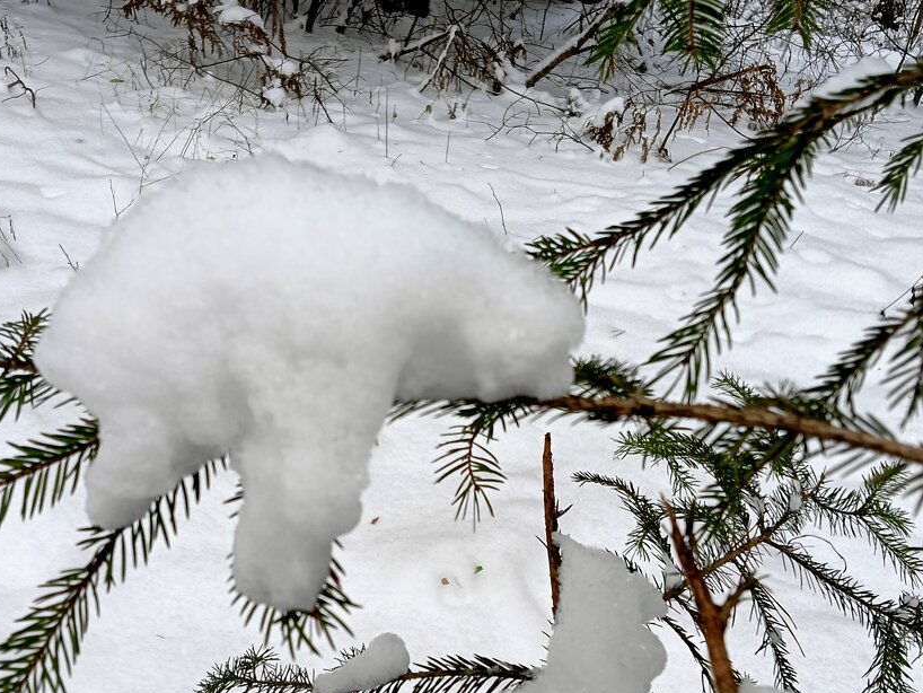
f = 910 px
### Tell me how wide the snow crust at 291,345 is. Answer in millimeters.
I'd say 197 millimeters.

